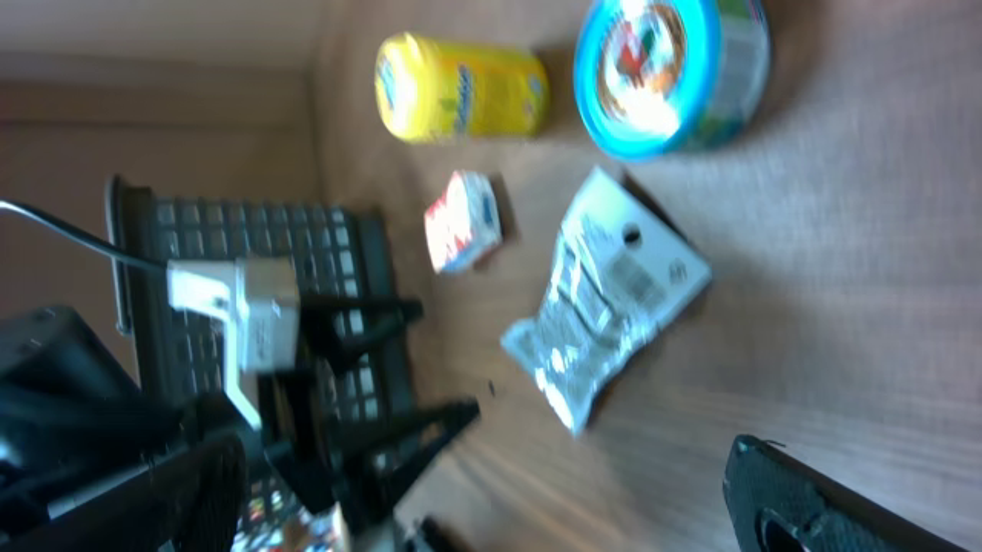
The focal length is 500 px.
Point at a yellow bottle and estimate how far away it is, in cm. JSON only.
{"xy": [454, 89], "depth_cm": 26.6}
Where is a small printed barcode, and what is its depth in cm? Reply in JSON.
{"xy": [625, 273], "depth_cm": 24.1}
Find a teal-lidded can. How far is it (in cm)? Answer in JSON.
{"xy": [672, 54], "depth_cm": 18.2}
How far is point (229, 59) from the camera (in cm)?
87.3
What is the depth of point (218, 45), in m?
0.83
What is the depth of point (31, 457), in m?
0.21
